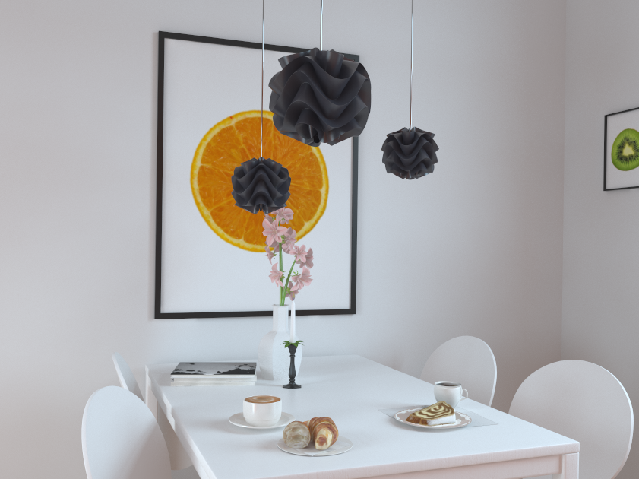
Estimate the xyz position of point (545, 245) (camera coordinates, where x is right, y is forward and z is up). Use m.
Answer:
(1.04, 3.08, -0.03)

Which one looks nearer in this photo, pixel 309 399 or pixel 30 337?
pixel 309 399

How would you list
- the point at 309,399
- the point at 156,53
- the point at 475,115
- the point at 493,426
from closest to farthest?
1. the point at 493,426
2. the point at 309,399
3. the point at 156,53
4. the point at 475,115

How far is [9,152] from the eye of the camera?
2304 millimetres

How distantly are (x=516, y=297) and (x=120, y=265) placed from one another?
1.72m

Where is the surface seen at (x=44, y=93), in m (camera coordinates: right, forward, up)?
(-0.96, 2.34, 0.51)

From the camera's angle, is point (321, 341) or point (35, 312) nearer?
point (35, 312)

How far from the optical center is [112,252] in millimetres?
2421

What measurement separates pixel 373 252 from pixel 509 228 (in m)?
0.68

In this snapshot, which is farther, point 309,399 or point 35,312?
point 35,312

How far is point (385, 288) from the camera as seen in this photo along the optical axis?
2.80 meters

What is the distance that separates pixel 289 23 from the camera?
266 cm

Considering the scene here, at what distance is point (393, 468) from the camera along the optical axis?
1.37m

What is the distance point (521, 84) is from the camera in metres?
3.04

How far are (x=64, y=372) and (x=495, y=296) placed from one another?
1.80 meters

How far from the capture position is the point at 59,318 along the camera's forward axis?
236cm

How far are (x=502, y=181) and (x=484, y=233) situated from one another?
9.9 inches

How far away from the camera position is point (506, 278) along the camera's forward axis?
9.87 ft

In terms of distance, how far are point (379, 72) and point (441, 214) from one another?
655 millimetres

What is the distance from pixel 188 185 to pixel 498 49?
59.6 inches

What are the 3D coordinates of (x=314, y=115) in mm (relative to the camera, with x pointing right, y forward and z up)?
(-15, 1891, 348)

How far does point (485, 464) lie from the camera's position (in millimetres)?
1453

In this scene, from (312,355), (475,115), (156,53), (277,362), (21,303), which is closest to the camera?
(277,362)
